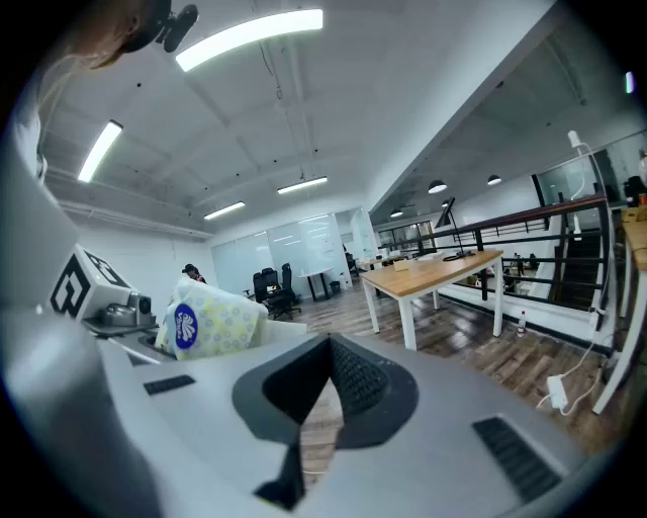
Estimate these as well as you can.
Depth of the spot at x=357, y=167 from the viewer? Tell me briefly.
Close to 4.13 meters.
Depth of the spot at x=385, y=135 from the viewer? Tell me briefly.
Close to 2.30 meters.
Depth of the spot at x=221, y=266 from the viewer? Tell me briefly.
Close to 4.52 meters.
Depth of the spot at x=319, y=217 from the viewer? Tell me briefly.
Close to 4.54 meters.
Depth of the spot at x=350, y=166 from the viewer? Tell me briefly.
Close to 4.01 meters.
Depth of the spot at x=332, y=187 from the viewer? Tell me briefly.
Close to 4.49 meters.
